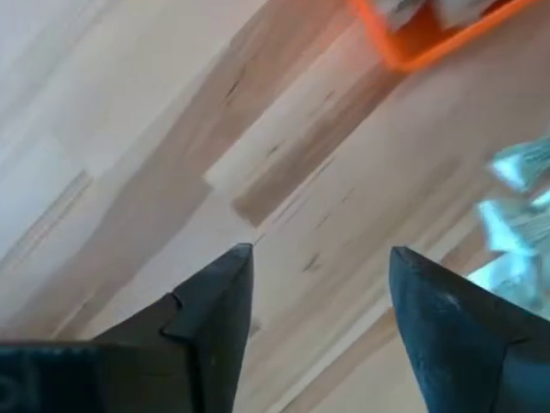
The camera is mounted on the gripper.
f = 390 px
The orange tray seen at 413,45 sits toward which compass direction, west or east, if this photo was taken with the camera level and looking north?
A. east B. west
A
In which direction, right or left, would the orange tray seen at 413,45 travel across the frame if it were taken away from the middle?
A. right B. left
A
